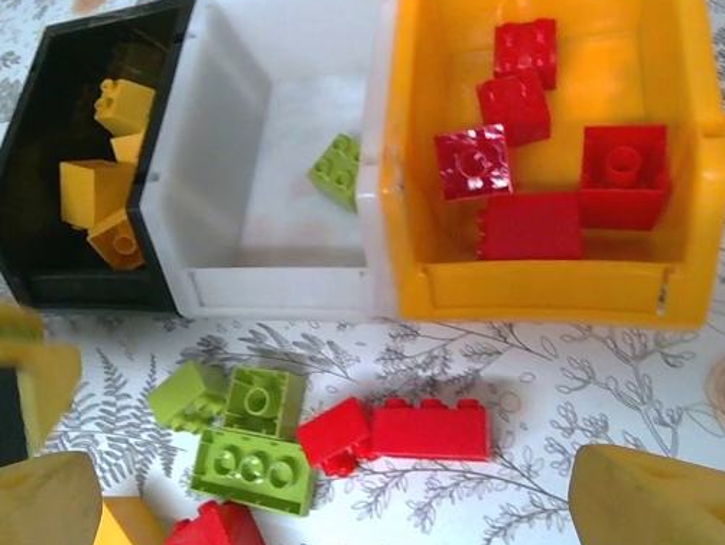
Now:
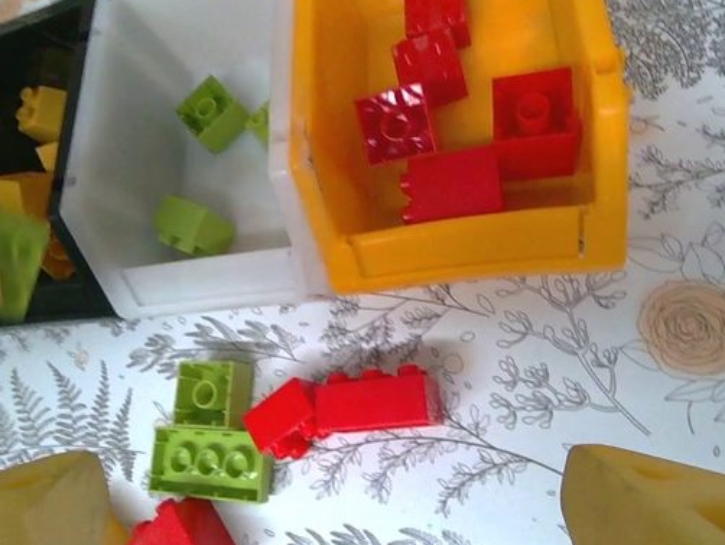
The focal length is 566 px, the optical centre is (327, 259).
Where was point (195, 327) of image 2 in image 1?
[250, 333]
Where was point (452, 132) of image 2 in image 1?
[529, 173]
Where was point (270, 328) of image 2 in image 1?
[326, 344]
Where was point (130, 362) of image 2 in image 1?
[181, 359]
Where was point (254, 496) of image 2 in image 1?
[297, 509]
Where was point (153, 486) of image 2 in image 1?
[194, 485]
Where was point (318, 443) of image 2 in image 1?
[364, 464]
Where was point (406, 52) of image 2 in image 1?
[492, 90]
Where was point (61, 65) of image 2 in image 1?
[146, 62]
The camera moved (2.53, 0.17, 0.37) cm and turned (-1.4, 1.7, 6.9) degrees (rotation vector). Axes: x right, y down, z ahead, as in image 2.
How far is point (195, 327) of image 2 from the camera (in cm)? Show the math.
Same point in image 1: (250, 333)
Lens distortion: small
Without the rotation = (250, 333) rotated by (1.4, -1.7, -6.9) degrees = (242, 329)
Disparity in x = 242 - 195 = 47 px
Pixels from centre = 242 - 327 = -85 px
Depth = (focal length * move right - pixels from centre * move ahead) / disparity = (566 * 2.53 - (-85) * 0.37) / 47 = (1431.98 - (-31.45)) / 47 = 1463.43 / 47 = 31.1 cm
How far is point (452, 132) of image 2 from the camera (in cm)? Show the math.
Same point in image 1: (529, 173)
Lens distortion: small
Without the rotation = (529, 173) rotated by (1.4, -1.7, -6.9) degrees = (499, 137)
Disparity in x = 499 - 452 = 47 px
Pixels from centre = 499 - 327 = 172 px
Depth = (focal length * move right - pixels from centre * move ahead) / disparity = (566 * 2.53 - 172 * 0.37) / 47 = (1431.98 - 63.64) / 47 = 1368.34 / 47 = 29.1 cm
